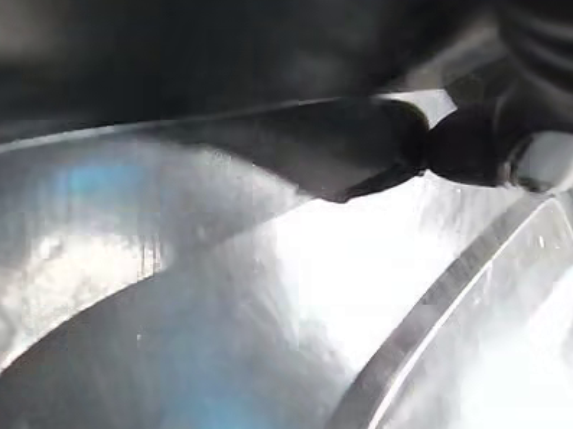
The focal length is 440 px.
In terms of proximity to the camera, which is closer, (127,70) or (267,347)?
(127,70)

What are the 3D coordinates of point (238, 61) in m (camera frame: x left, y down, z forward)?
(0.008, -0.027, 0.074)

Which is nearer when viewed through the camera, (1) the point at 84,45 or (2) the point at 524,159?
(1) the point at 84,45

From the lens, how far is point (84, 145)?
74mm

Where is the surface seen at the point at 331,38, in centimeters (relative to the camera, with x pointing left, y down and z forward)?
(-0.8, -3.1, 7.7)

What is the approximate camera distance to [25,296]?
6.6 centimetres

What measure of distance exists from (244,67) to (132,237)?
36 millimetres

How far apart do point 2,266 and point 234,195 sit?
41 mm

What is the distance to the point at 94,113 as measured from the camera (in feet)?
0.234

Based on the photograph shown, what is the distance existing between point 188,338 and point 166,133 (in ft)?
0.126

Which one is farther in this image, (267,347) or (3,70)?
(267,347)

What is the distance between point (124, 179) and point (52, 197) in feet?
0.040

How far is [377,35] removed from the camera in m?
0.080

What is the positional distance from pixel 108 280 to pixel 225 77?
4.1cm

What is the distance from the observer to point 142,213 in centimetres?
7.8

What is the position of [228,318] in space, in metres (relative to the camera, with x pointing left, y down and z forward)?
(0.011, 0.020, 0.085)

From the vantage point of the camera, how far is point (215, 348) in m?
0.082

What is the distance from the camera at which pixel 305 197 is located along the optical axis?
96mm

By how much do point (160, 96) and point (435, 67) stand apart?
0.058 m

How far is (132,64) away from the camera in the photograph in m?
0.065

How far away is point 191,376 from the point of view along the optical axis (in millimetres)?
78
